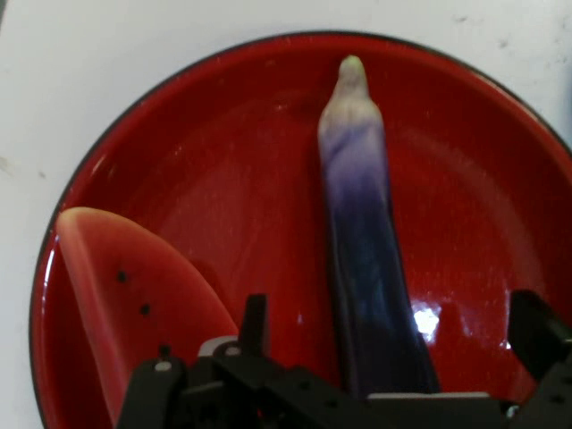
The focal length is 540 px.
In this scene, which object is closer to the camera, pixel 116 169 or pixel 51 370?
pixel 51 370

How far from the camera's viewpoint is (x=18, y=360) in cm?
26.4

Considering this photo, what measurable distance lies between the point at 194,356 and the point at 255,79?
13.2 centimetres

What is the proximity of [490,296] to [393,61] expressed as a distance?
0.373 ft

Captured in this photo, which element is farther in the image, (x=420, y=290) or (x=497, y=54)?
(x=497, y=54)

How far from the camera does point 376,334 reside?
0.702 feet

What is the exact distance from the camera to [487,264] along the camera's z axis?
245 mm

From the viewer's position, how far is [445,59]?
0.785 ft

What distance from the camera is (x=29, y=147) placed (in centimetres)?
29.0

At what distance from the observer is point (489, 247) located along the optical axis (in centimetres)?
24.6

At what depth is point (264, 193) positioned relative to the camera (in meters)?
0.266

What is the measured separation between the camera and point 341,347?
0.221 m

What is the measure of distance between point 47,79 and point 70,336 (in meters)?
0.146

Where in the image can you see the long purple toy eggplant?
(365, 260)

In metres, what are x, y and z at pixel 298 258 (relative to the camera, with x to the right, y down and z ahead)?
(0.006, 0.021, 0.257)

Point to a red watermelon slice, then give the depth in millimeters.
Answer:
[125,294], 195 millimeters

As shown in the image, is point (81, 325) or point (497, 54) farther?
point (497, 54)

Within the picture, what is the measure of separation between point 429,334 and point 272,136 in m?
0.120

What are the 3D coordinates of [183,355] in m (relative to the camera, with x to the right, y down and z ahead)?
(-0.038, 0.053, 0.202)
